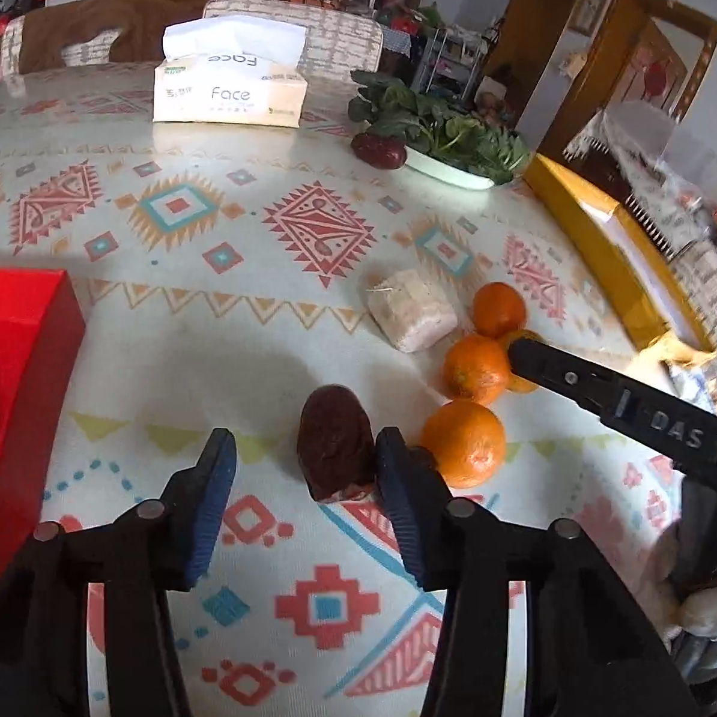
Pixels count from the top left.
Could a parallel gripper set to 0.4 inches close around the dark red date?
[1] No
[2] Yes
[1]

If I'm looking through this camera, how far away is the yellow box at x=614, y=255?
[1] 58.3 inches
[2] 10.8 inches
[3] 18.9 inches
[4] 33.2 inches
[2]

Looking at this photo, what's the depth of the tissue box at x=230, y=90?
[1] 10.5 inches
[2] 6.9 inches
[1]

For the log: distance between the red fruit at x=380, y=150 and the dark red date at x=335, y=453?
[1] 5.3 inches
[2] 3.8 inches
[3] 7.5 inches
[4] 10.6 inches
[4]

